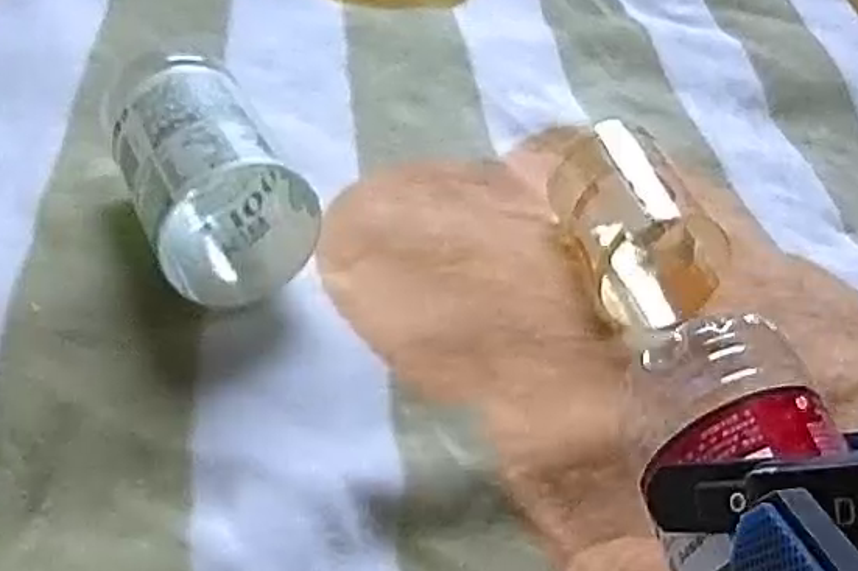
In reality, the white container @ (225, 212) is 2.1 inches wide.
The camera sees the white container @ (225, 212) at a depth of 12.9 inches.
